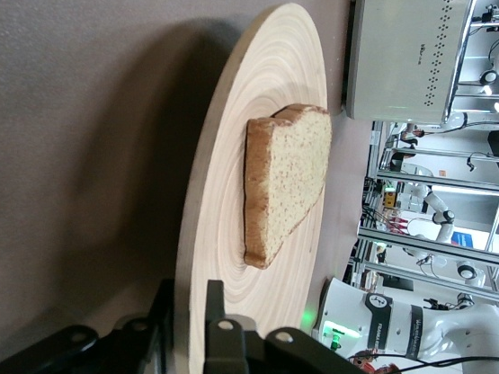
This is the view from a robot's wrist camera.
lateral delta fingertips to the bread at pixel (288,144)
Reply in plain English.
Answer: It's 6.3 centimeters right.
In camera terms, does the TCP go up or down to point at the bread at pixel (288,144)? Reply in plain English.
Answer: Camera frame says up.
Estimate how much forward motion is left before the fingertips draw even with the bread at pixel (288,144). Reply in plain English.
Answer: About 9.3 centimeters.
